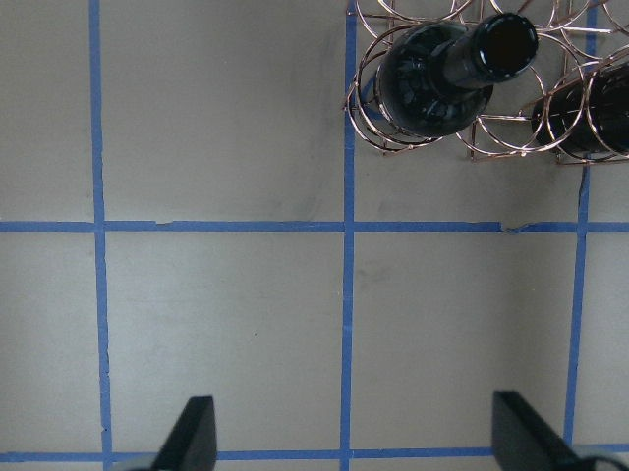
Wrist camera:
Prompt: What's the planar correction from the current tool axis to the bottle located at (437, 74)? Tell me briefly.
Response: Go 5.2 cm to the right and 13.7 cm up.

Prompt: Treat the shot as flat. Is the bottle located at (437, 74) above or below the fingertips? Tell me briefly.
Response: The bottle located at (437, 74) appears above the fingertips in the shot.

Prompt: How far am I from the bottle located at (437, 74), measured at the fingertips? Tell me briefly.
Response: 17.5 cm away.

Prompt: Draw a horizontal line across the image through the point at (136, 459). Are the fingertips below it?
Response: No.

